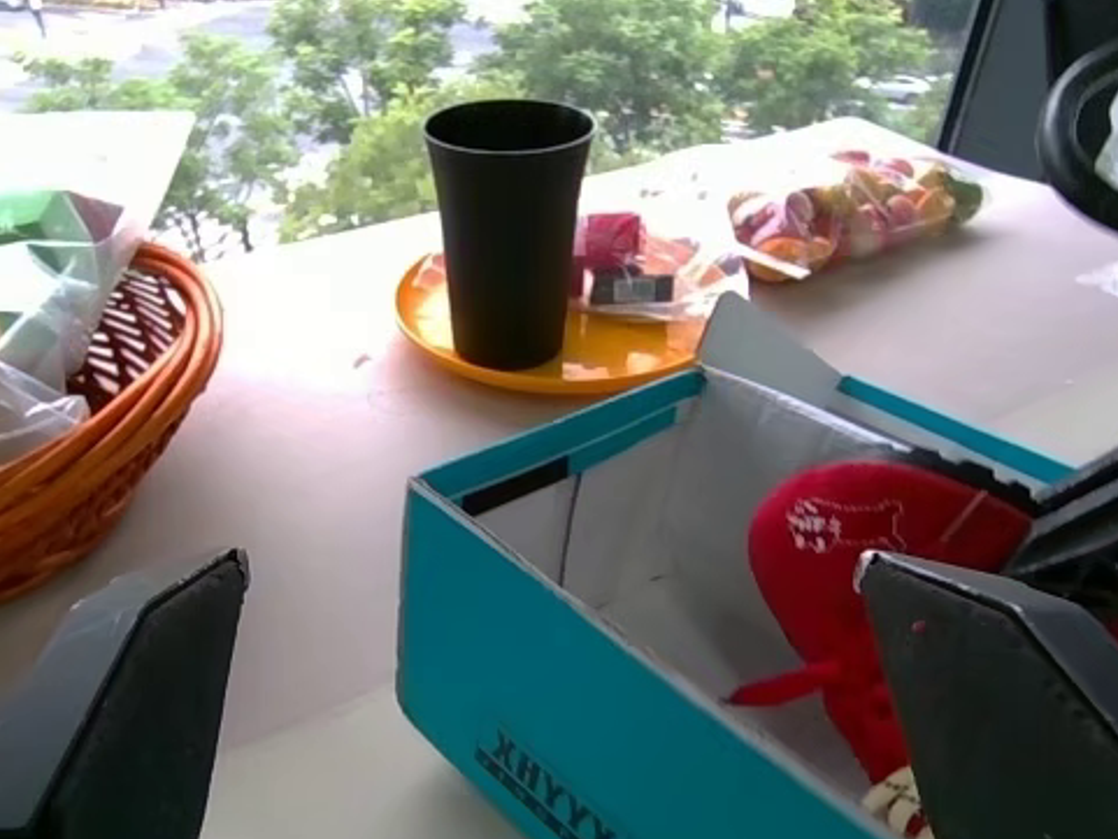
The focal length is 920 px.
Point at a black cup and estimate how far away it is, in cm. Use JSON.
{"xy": [528, 214], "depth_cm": 41.6}
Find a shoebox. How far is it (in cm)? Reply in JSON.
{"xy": [584, 614], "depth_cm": 20.2}
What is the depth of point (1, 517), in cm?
30.3
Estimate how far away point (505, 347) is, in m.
0.460
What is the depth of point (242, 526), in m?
0.385
